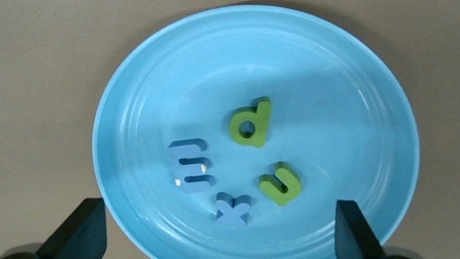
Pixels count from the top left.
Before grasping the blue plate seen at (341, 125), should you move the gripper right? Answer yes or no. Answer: Yes
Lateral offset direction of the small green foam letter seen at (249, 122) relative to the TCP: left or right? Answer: right
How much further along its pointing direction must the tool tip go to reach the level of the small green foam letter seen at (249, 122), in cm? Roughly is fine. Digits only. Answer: 9
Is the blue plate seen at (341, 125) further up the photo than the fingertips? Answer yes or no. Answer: Yes
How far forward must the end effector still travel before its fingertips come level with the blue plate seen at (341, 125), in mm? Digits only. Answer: 89
